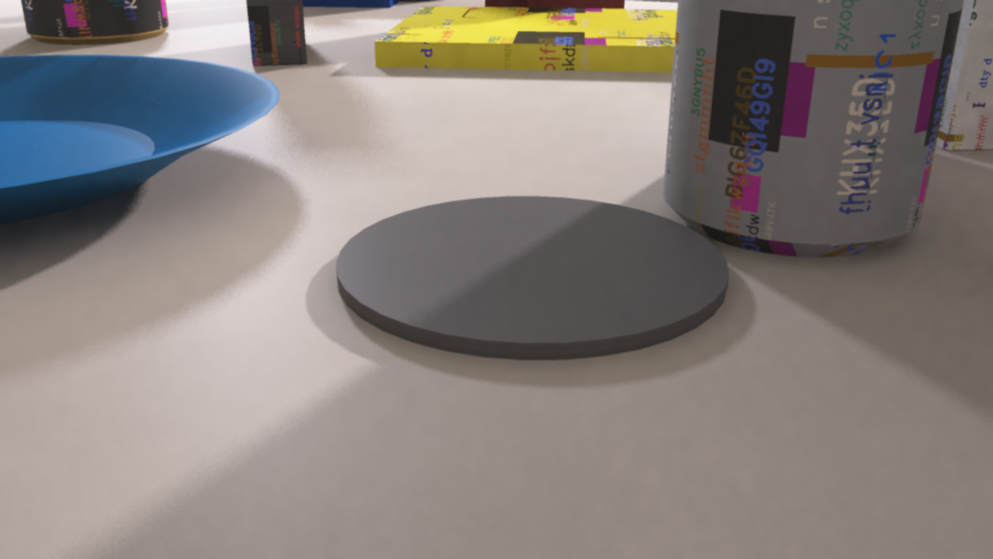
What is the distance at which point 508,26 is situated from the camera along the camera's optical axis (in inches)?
21.67

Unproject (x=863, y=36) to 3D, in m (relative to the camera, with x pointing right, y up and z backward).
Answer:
(0.086, 0.057, -0.218)

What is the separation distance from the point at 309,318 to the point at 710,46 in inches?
4.77

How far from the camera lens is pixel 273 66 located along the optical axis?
0.501 m

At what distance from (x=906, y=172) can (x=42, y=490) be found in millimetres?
207

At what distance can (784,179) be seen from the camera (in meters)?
0.234

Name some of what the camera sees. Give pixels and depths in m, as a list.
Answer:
- coaster [532,277]: 0.222 m

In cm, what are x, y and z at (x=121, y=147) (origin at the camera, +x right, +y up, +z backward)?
(-13.3, 4.7, -33.0)

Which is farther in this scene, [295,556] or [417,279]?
[417,279]

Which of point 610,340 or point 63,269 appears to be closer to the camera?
point 610,340

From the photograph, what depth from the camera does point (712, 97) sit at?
0.239 meters

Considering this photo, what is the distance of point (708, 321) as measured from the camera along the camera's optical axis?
0.687 feet

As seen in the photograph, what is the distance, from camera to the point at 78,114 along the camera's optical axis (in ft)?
1.216

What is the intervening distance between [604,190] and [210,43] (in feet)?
1.188

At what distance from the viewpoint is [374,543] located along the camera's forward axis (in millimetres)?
139

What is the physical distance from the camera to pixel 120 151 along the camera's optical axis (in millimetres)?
325

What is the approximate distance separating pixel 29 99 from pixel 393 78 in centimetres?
16.9

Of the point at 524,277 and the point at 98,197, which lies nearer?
the point at 524,277
